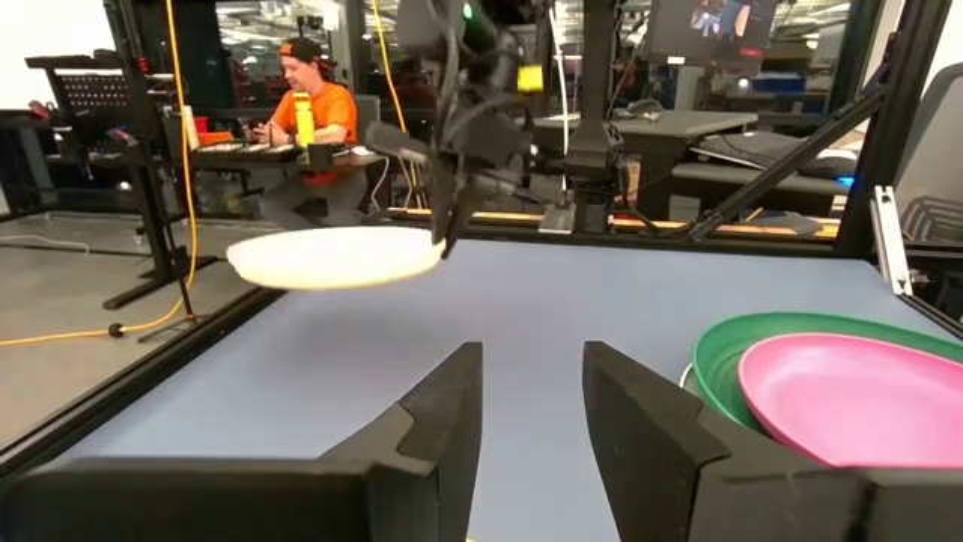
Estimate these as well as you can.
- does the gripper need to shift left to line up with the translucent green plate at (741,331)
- No.
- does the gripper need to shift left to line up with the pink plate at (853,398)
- No.
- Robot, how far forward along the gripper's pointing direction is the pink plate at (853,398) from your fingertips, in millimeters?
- 211 mm.
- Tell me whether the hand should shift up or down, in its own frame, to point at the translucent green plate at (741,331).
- Down.
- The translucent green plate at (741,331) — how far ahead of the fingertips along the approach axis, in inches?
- 10.9 in.
